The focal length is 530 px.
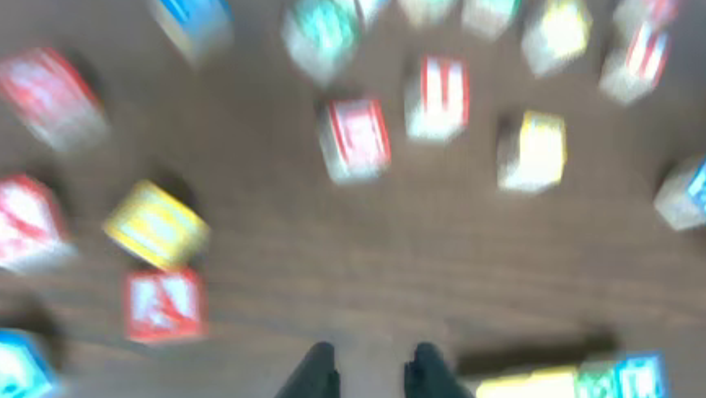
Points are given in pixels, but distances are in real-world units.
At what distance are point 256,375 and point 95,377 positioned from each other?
7.6cm

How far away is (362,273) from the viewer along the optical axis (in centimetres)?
30.7

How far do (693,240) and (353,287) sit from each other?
265mm

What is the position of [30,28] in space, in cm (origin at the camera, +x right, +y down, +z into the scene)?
(-17.6, -9.3, 28.9)

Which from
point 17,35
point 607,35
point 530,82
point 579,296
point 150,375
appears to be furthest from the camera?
point 607,35

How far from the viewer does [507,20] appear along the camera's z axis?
36.7cm

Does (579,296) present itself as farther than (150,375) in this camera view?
Yes

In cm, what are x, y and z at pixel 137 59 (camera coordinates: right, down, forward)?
(-12.2, -7.9, 30.2)

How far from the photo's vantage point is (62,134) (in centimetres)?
27.5

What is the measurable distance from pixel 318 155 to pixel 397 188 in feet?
0.171

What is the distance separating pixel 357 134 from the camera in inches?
11.58

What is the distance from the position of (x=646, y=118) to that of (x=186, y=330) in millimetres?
363

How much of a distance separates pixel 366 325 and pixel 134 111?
175 millimetres

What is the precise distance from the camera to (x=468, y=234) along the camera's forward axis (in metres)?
0.332

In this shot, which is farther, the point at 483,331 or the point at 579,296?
the point at 579,296

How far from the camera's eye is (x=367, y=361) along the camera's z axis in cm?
29.5

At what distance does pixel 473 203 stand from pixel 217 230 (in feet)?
0.522

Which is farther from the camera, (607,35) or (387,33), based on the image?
(607,35)

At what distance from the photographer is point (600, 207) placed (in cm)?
36.6

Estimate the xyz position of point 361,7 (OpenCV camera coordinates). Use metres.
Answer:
(0.005, -0.125, 0.342)

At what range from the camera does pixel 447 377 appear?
7.9 centimetres

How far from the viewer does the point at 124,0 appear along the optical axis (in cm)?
30.8

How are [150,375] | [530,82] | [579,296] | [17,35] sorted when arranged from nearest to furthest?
1. [150,375]
2. [17,35]
3. [579,296]
4. [530,82]
